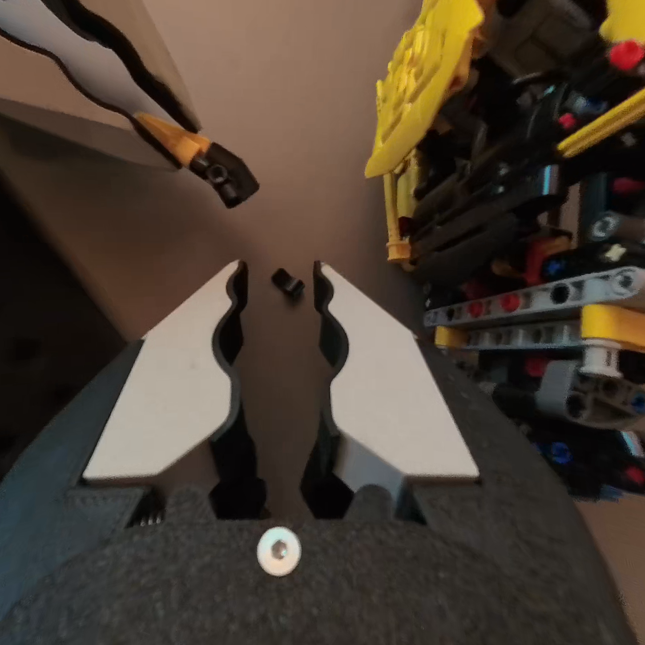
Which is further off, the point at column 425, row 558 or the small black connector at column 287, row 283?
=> Looks like the small black connector at column 287, row 283.
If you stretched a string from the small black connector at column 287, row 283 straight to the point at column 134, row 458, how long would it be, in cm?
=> They're about 11.1cm apart.
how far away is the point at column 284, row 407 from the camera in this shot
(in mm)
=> That's 162mm.
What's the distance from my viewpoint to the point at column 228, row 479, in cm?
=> Its depth is about 14.1cm.
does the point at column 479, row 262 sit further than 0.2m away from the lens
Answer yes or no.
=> no
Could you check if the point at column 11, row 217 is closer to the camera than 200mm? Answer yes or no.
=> yes
